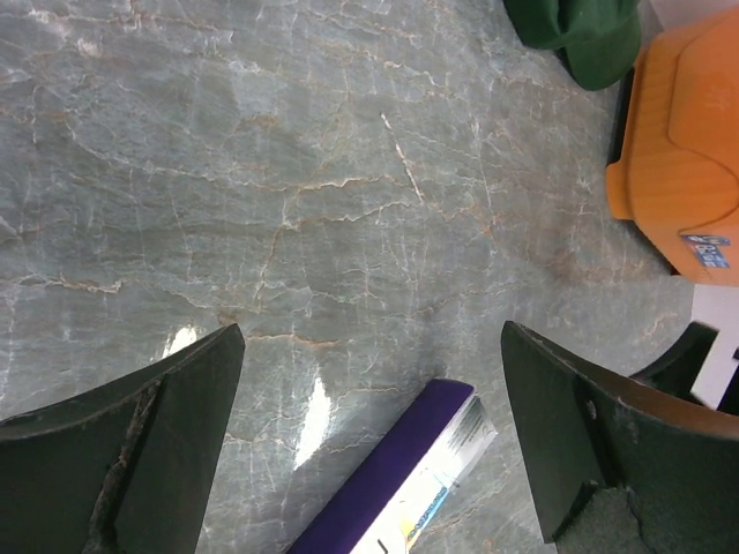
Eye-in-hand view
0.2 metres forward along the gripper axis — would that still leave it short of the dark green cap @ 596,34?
yes
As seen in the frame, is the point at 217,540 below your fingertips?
yes
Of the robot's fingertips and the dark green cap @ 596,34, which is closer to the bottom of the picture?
the robot's fingertips
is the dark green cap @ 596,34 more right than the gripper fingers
yes
